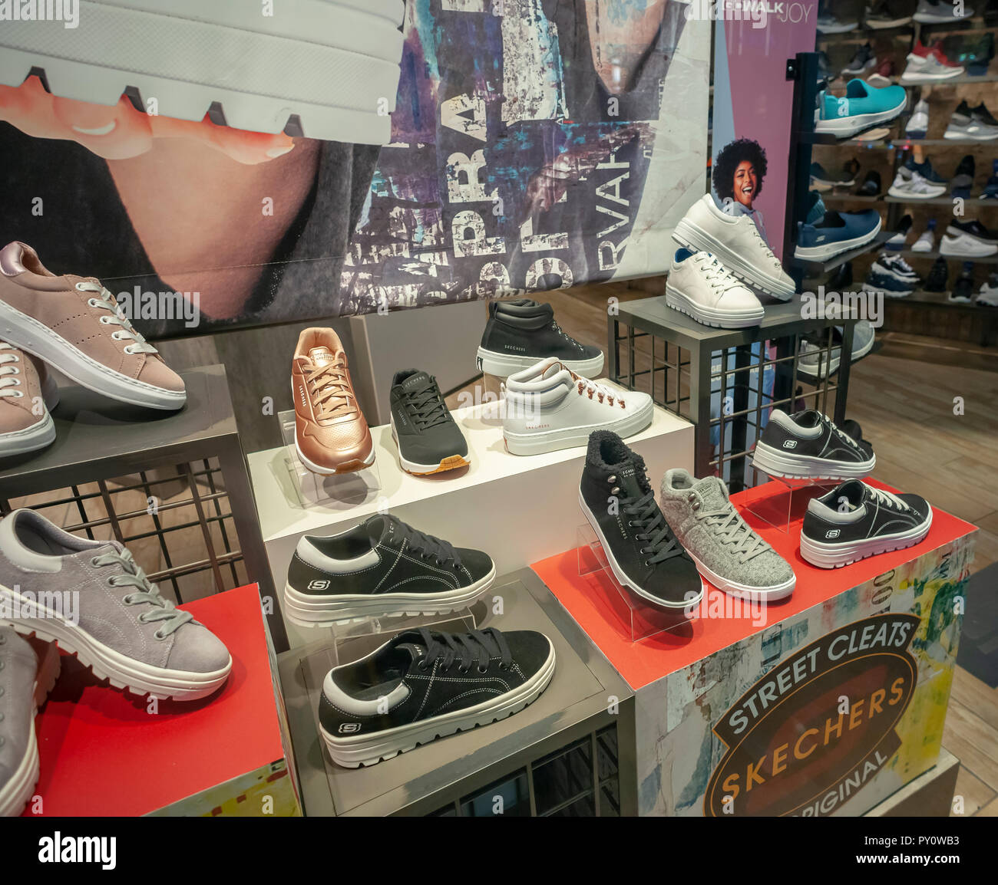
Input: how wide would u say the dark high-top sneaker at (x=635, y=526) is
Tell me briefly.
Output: Roughly 8.4 cm.
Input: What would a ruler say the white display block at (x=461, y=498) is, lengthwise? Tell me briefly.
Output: Around 60.7 cm long.
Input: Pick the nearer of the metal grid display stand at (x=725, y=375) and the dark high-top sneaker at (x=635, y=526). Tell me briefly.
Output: Should be the dark high-top sneaker.
